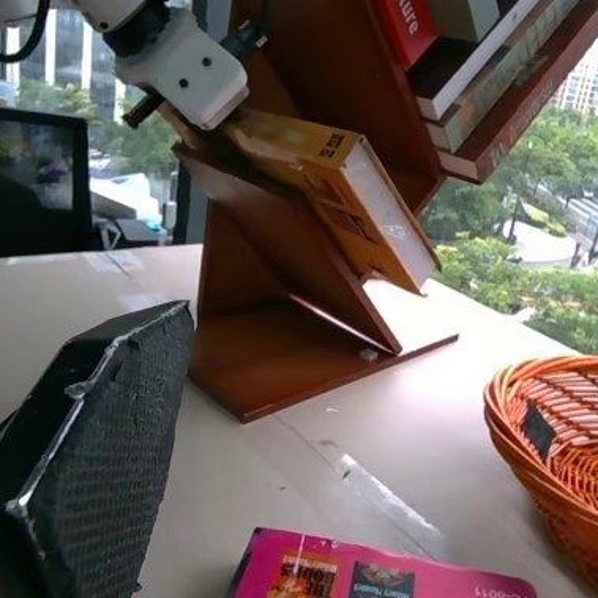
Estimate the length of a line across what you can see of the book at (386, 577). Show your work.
Real size: about 13.6 cm
Opposite edges: (234, 577), (516, 577)
Size in pixels = 516 - 234 = 282 px
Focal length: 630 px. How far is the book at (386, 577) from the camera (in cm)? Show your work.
Distance from the camera = focal length * real size / size in pixels = 630 * 13.6 / 282 = 30.4 cm
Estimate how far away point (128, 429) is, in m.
0.076
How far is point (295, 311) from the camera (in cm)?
61.1
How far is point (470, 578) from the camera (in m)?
0.298
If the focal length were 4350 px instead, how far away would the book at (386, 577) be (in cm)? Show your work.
Distance from the camera = focal length * real size / size in pixels = 4350 * 13.6 / 282 = 209.8 cm
